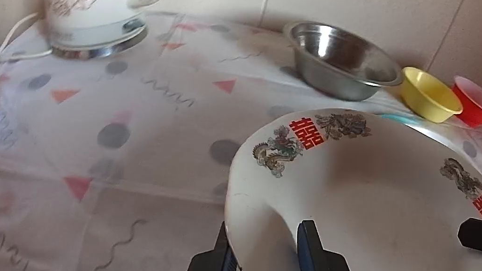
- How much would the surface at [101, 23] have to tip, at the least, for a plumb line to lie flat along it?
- 2°
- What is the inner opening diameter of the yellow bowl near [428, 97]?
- 4 inches
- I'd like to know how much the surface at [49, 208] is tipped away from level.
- 0°
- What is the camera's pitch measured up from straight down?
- 48°
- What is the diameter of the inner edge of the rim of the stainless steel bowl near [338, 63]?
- 6 inches
